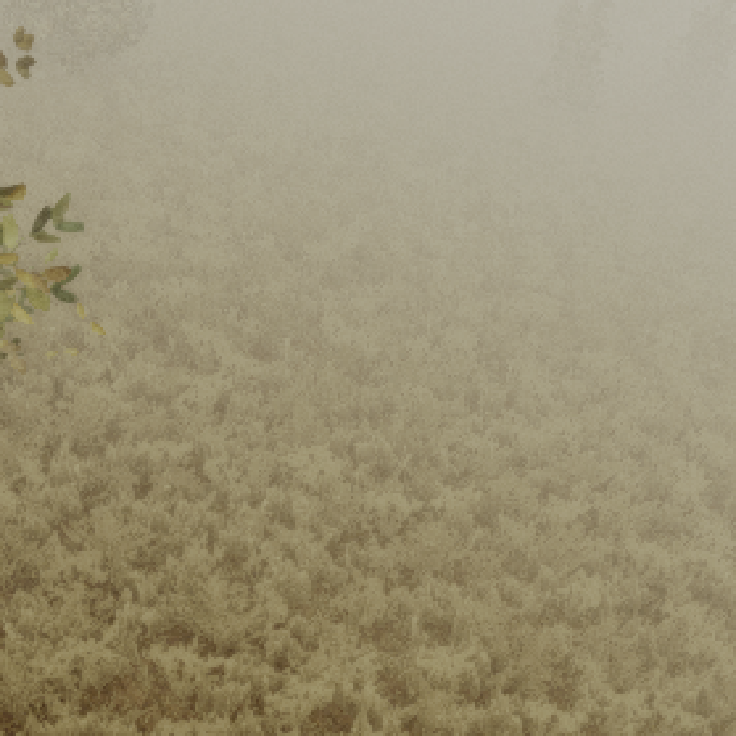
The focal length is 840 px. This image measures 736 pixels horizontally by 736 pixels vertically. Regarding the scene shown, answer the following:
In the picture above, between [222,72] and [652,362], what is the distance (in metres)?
12.1

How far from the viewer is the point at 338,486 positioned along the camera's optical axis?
830 cm

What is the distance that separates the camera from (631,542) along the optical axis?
8.52 metres

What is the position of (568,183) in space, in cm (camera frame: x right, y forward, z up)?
(467, 1974, 415)

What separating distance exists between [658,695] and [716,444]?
4390 millimetres

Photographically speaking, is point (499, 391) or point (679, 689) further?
point (499, 391)

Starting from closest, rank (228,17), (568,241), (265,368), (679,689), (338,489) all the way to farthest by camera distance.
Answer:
(679,689), (338,489), (265,368), (568,241), (228,17)

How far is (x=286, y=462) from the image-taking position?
9.26 metres

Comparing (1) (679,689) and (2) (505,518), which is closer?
(1) (679,689)

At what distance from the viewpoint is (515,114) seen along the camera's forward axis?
23.0 meters

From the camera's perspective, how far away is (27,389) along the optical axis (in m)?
9.22

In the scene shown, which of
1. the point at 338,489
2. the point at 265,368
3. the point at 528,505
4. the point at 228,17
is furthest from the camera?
the point at 228,17

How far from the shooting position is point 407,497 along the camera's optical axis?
29.7ft

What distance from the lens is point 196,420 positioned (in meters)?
9.10

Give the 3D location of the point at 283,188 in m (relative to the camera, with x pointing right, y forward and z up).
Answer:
(-1.38, 15.15, 2.98)

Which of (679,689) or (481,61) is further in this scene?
(481,61)

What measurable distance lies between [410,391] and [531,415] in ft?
5.96

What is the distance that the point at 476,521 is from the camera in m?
9.27

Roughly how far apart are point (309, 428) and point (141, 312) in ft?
8.23

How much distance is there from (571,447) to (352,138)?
978 centimetres

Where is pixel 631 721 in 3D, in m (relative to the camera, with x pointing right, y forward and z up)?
(2.43, 7.25, -3.26)

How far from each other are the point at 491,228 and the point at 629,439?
663 cm

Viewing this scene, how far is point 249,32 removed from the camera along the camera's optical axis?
23.9 meters
